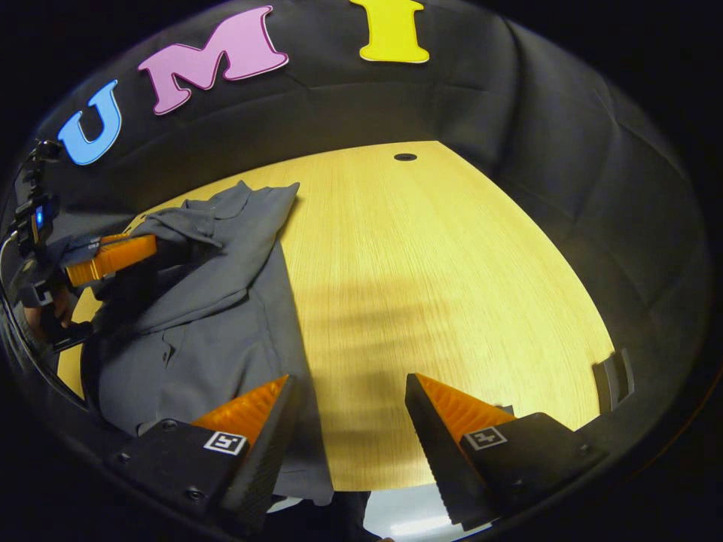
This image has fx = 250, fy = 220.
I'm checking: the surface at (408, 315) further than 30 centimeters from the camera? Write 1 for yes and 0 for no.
0
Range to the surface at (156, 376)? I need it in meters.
~0.189 meters
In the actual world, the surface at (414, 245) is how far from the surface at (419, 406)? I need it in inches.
~9.1 inches
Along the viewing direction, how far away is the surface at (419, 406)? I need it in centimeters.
~10.9 centimeters
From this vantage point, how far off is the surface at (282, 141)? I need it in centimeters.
~53.1 centimeters
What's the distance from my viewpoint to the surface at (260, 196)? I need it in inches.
~16.9 inches
